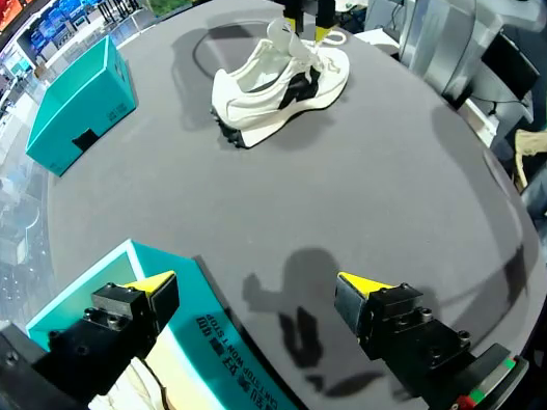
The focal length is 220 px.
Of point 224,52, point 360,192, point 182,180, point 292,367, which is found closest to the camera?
point 292,367

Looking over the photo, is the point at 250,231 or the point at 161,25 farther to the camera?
the point at 161,25

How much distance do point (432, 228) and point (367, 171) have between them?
0.457 feet

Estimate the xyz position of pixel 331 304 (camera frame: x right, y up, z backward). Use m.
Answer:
(0.075, -0.128, -0.255)

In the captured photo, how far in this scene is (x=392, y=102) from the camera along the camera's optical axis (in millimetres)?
358

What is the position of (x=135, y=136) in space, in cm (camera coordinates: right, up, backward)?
(-29.1, 14.3, -38.1)

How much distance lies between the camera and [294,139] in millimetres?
341

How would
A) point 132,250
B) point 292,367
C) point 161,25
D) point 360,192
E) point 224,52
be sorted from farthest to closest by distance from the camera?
point 161,25 → point 224,52 → point 360,192 → point 292,367 → point 132,250

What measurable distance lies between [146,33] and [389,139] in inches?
40.12

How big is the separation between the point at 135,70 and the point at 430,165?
0.81 metres

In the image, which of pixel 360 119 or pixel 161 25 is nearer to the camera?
pixel 360 119

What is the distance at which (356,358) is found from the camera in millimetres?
225

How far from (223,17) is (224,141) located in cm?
61.1

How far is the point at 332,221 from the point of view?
29.2 cm

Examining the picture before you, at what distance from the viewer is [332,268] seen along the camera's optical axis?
271 millimetres

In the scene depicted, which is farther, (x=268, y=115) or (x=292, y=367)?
(x=268, y=115)

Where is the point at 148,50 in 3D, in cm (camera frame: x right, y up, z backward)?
(-43.3, 53.8, -53.2)

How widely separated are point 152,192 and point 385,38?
1243 mm

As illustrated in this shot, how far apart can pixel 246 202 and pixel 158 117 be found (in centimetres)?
28.3

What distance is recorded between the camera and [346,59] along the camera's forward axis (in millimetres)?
344

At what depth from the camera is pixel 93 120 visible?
352mm

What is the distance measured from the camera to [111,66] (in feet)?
1.05

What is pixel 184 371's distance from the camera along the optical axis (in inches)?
8.93
